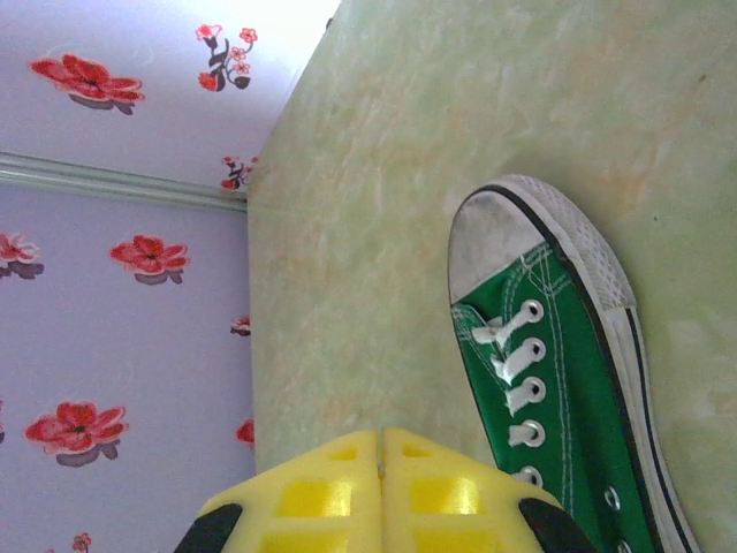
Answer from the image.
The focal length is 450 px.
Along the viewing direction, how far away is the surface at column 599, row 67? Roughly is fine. about 21 cm
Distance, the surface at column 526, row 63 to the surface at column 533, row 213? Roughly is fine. about 11 cm
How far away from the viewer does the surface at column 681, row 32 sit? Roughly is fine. about 18 cm
